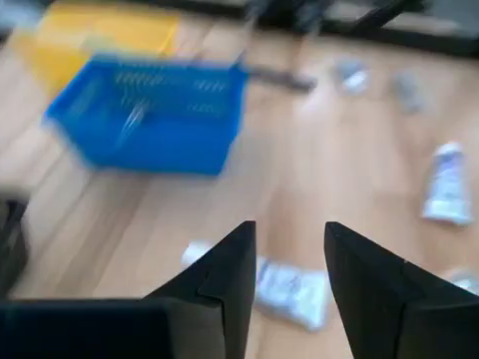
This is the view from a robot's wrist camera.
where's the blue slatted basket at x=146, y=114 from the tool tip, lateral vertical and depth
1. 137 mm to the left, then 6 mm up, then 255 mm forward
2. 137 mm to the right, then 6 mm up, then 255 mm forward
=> 1. 137 mm to the left, then 6 mm up, then 255 mm forward
